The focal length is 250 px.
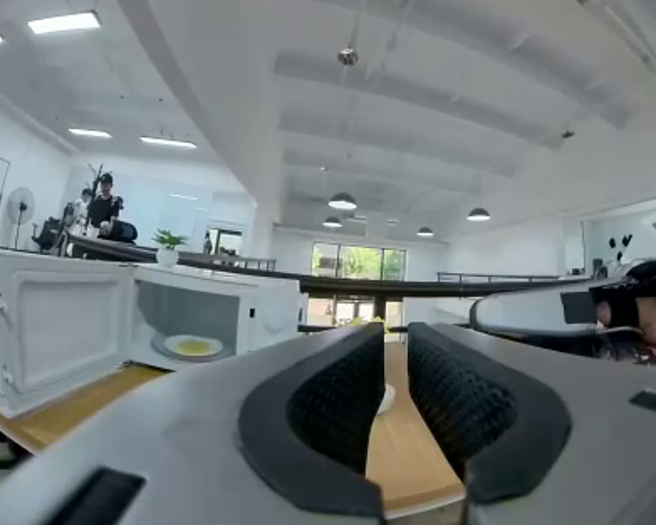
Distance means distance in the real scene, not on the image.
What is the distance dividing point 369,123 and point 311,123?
42.40 inches

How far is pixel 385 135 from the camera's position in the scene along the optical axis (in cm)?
417.6

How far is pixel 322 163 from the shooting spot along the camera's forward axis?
5134 mm

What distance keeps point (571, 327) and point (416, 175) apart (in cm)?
558.9

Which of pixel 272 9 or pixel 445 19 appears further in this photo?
pixel 272 9

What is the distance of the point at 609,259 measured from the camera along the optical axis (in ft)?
11.41

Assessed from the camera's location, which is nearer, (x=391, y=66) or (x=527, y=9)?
(x=527, y=9)

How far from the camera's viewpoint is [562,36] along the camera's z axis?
1195 millimetres

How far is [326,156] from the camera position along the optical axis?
16.397 ft

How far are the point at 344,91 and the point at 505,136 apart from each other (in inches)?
118.51

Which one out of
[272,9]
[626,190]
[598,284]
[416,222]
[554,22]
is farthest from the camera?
[416,222]

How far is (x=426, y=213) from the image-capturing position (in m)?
5.85

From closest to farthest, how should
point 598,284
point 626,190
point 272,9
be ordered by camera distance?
point 598,284, point 272,9, point 626,190

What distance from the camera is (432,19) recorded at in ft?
5.51

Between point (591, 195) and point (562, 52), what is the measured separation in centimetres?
305.7

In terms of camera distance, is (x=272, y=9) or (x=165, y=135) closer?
(x=272, y=9)

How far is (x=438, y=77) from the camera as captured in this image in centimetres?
253.9

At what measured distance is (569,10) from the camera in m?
0.89

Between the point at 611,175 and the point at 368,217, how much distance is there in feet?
17.60

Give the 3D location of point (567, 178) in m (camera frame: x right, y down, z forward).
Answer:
(4.634, -1.435, 3.330)

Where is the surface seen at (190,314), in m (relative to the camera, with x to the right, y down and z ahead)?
(-0.441, 0.176, 0.823)

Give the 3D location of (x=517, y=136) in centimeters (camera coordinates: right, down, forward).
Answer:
(313.4, -202.8, 308.4)

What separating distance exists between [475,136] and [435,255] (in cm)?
299.8
